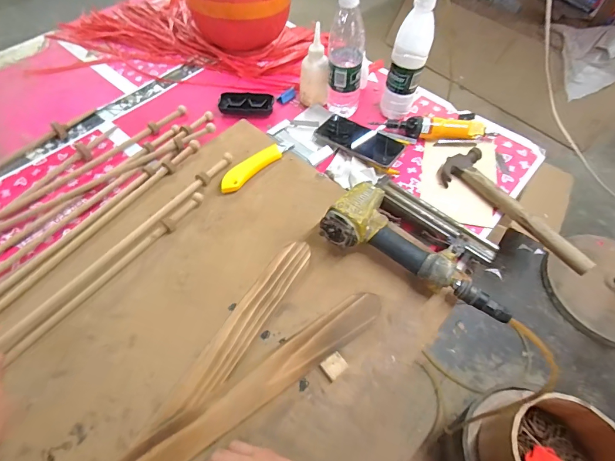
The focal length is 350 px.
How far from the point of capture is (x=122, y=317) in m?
0.482

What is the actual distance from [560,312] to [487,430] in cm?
56.3

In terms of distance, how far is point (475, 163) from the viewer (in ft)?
2.132

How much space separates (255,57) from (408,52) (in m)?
0.360

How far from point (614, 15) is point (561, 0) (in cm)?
19.7

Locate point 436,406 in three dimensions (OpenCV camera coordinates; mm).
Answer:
(358, 487, 976)

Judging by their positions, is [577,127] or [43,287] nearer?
[43,287]

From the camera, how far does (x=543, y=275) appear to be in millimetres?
1158

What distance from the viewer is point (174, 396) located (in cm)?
42.5

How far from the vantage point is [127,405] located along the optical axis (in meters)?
0.427

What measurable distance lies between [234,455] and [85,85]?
780 mm

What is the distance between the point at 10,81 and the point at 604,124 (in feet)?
6.155

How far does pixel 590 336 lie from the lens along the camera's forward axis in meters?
1.069

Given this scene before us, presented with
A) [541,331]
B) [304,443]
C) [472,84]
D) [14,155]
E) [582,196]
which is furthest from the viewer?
[472,84]

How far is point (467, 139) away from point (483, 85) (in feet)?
3.860

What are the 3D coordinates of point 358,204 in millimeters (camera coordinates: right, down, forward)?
(73, -38, 510)

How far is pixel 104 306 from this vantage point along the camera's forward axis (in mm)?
487

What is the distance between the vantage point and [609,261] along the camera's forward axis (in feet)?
3.678

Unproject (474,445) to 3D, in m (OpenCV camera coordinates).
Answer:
(0.352, 0.453, 0.742)

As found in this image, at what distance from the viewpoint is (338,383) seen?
442mm

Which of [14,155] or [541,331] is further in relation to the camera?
[541,331]

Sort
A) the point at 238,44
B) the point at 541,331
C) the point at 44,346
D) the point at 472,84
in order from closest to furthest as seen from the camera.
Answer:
the point at 44,346
the point at 238,44
the point at 541,331
the point at 472,84

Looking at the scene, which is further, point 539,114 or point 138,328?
point 539,114
